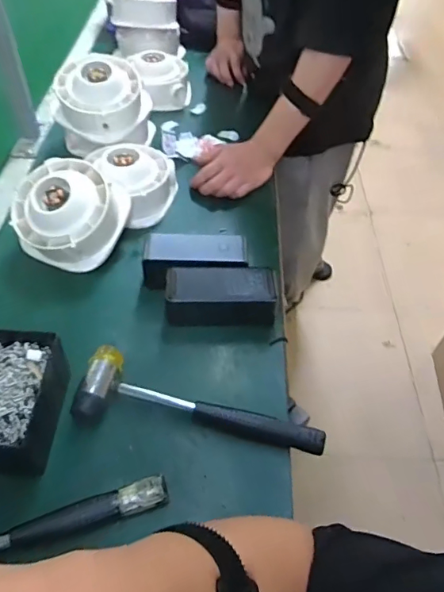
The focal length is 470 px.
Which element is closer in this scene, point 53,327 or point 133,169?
point 53,327

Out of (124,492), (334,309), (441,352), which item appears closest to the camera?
(124,492)

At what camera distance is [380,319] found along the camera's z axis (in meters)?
1.55

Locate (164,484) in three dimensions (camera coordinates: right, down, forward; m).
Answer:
(-0.053, 0.175, 0.436)

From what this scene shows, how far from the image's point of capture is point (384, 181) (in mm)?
2014

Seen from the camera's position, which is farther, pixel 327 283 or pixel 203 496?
pixel 327 283

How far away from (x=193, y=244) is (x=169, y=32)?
0.66m

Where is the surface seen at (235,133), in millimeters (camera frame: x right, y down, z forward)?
(25, -292, 845)

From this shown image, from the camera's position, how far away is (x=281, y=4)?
749mm

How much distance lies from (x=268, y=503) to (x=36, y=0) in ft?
7.56

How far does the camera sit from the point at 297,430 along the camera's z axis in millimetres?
474

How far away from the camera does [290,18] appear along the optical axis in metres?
0.74

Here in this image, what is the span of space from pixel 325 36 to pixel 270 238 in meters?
0.34

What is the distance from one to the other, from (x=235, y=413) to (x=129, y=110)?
0.51 m

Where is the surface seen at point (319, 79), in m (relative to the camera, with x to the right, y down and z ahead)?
(0.144, -0.319, 0.693)

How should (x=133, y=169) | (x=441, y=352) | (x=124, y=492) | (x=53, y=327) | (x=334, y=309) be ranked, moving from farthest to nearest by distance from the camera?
1. (x=334, y=309)
2. (x=441, y=352)
3. (x=133, y=169)
4. (x=53, y=327)
5. (x=124, y=492)

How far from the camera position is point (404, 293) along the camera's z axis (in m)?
1.61

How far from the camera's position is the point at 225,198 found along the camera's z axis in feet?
2.40

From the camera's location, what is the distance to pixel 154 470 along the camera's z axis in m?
0.46

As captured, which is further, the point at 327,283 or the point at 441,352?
the point at 327,283

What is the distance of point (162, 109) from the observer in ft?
2.84

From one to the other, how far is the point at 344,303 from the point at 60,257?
1.18m

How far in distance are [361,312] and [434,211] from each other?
2.304 feet
